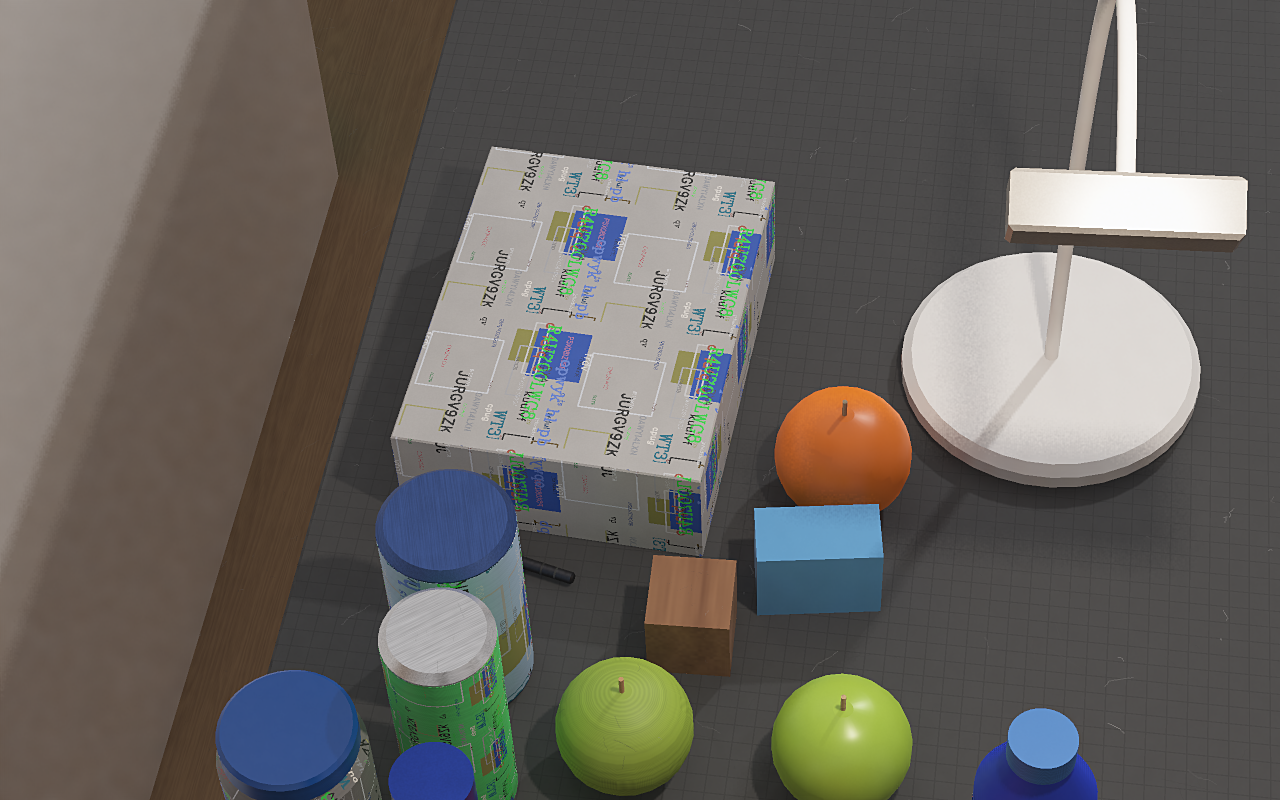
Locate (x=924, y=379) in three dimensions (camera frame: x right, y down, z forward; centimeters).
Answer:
(15.1, -1.1, 139.4)

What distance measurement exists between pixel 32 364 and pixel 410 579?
0.81 m

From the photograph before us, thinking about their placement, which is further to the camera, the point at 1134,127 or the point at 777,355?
the point at 777,355

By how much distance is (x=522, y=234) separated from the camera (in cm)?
141.0

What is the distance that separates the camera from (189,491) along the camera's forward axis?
7.743 ft

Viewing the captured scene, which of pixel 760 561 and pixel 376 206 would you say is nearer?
pixel 760 561

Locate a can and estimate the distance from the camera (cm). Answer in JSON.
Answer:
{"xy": [450, 683], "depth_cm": 114.8}

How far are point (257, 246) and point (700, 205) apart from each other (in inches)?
45.87

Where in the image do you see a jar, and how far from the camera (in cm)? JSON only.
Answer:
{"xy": [294, 742], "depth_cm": 116.1}

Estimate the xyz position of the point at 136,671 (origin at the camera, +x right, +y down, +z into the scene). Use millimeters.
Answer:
(-432, 233, 2250)

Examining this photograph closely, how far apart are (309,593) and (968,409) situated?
0.36 m

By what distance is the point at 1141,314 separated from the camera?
55.81 inches

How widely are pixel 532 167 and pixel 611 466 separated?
8.46 inches

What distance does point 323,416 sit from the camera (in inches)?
102.14

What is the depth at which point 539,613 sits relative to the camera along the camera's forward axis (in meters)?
1.33

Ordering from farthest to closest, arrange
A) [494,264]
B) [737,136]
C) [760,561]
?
1. [737,136]
2. [494,264]
3. [760,561]

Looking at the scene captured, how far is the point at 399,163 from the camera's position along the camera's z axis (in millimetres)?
2815

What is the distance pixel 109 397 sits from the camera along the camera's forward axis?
2115 millimetres

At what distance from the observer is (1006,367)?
139.7 cm
